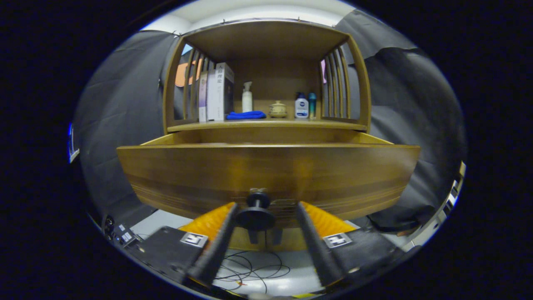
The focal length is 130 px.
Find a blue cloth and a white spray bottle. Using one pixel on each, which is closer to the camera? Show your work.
Blue cloth: pixel (246, 115), depth ≈ 46.7 cm
White spray bottle: pixel (247, 97), depth ≈ 53.5 cm
Compare the depths: 46.7 < 53.5
Closer: blue cloth
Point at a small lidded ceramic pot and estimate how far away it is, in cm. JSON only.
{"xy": [277, 108], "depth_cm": 52.2}
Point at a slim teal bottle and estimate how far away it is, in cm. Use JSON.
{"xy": [312, 105], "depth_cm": 56.8}
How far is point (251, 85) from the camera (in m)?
0.55
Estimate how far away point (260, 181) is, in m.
0.14
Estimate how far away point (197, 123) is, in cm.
33.1
